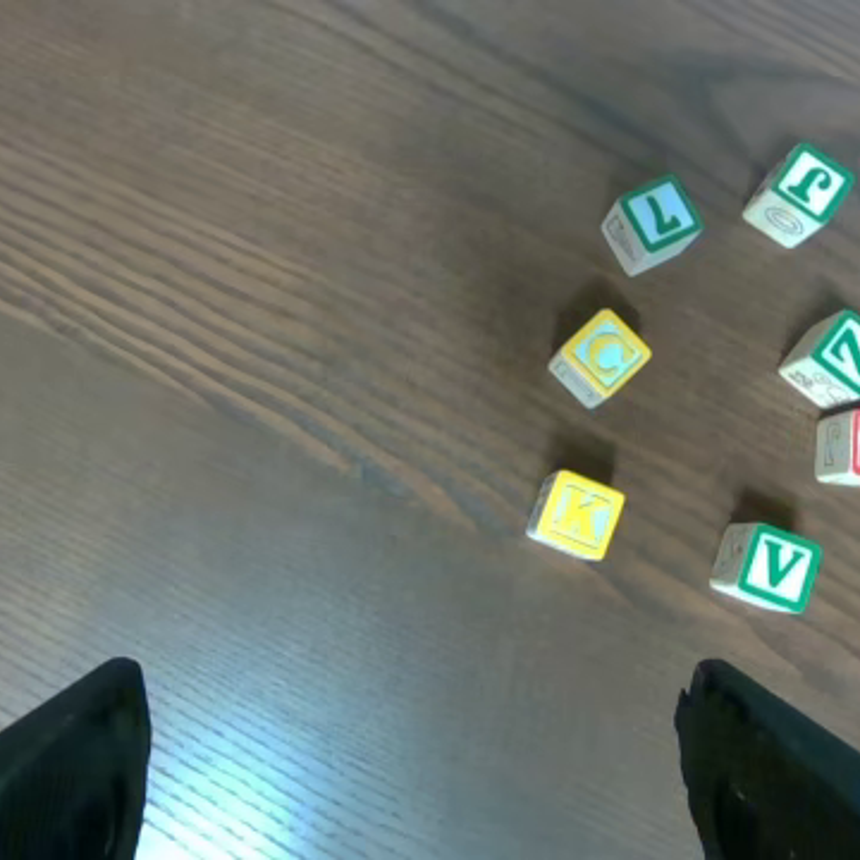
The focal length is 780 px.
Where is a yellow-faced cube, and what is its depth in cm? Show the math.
Position in the image: (603, 357)
Opposite edges: (569, 389), (629, 329)
Size in pixels = √((629 − 569)² + (389 − 329)²) = 85 px
Physical size ≈ 3.7 cm
Distance = focal length × physical size ÷ size in pixels = 780 × 3.7 ÷ 85 = 34.0 cm
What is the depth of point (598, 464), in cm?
36.0
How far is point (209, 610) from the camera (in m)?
0.347
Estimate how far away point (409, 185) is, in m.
0.380
